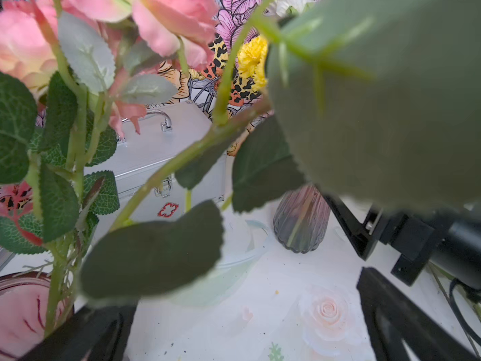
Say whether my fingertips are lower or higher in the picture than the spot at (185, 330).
In the picture, the fingertips appear higher than the spot at (185, 330).
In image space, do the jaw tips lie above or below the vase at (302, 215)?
In the photo, the jaw tips are below the vase at (302, 215).
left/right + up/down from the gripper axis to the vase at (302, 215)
It's 0.088 meters to the right and 0.176 meters down.
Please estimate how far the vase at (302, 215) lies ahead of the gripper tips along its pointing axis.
0.243 meters from the fingertips.
